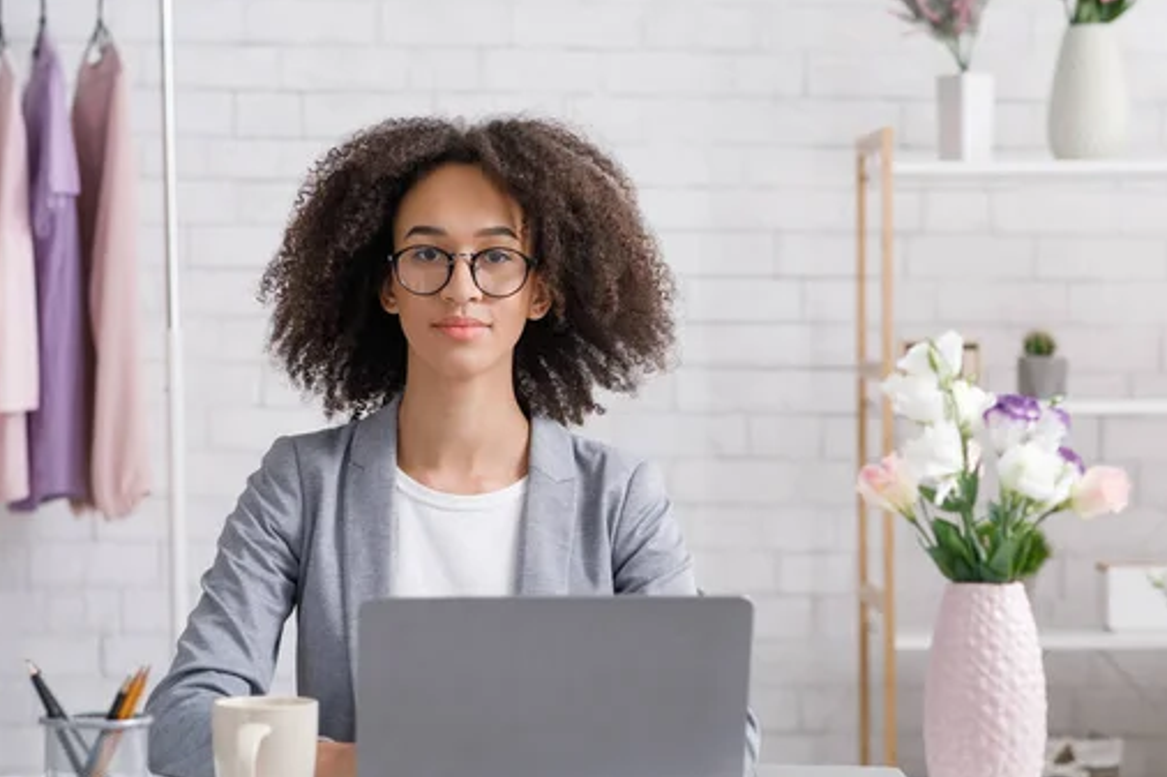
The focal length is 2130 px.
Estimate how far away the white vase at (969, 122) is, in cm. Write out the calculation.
Opposite edges: (965, 71), (965, 161)
Physical size ≈ 15.2 cm
Size in the image = 161 - 71 = 90 px
Distance from the camera = focal length · physical size / size in the image = 2130 · 15.2 / 90 = 359.7 cm
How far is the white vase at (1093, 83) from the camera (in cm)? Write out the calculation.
Opposite edges: (1089, 23), (1088, 158)
Physical size ≈ 22.9 cm
Size in the image = √((1089 - 1088)² + (158 - 23)²) = 135 px
Distance from the camera = focal length · physical size / size in the image = 2130 · 22.9 / 135 = 361.3 cm
